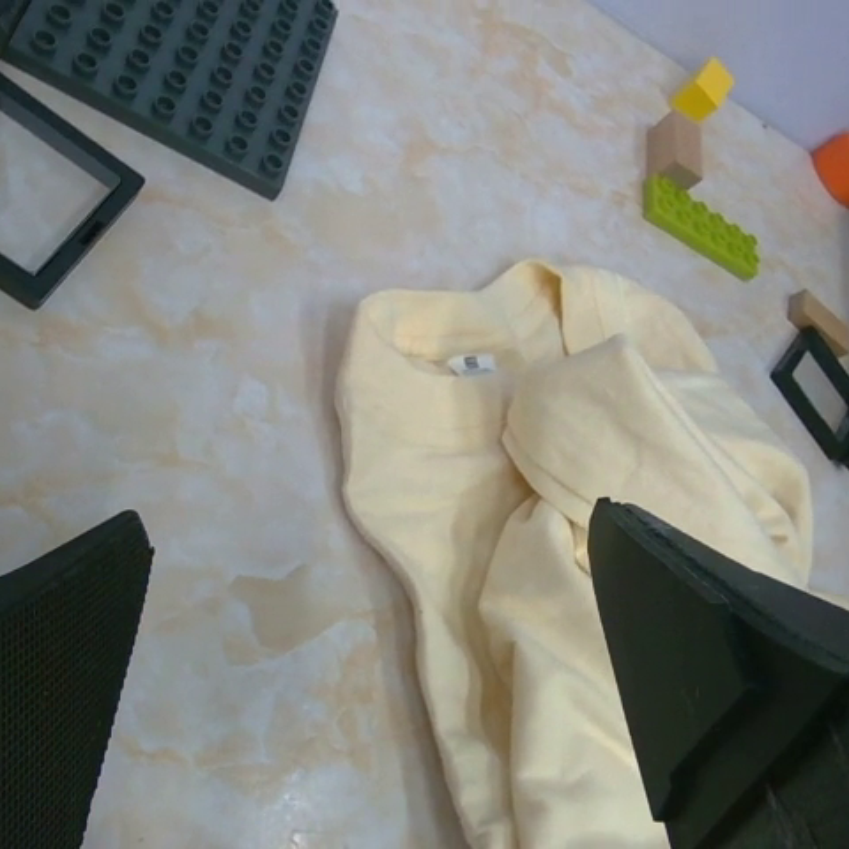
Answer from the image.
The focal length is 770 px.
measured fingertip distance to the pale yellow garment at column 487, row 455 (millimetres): 191
